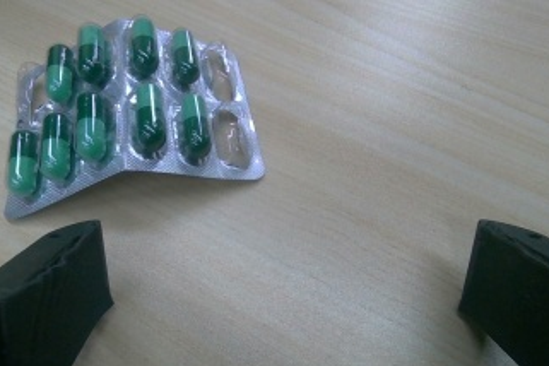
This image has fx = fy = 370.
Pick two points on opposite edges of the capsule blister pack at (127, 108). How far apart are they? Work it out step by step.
True size: about 7.3 cm
Endpoints: (17, 126), (243, 90)
Apparent size = sqrt((243 - 17)^2 + (126 - 90)^2) = 229 px
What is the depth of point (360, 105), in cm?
12.7
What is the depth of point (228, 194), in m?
0.111
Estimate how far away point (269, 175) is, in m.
0.114
